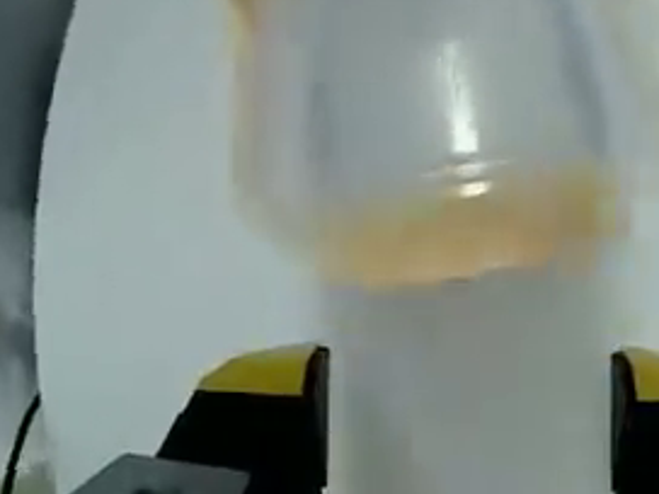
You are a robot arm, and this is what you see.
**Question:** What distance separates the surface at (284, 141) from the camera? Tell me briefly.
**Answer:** The surface at (284, 141) sits 20.1 cm from the camera.

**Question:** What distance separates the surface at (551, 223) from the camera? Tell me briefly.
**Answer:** The surface at (551, 223) sits 16.4 cm from the camera.

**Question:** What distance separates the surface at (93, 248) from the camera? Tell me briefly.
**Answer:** The surface at (93, 248) sits 22.3 cm from the camera.

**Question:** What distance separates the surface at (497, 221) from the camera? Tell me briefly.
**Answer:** The surface at (497, 221) sits 17.0 cm from the camera.

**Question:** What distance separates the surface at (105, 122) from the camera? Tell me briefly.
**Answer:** The surface at (105, 122) sits 23.6 cm from the camera.

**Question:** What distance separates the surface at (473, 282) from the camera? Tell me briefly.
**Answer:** The surface at (473, 282) sits 16.9 cm from the camera.

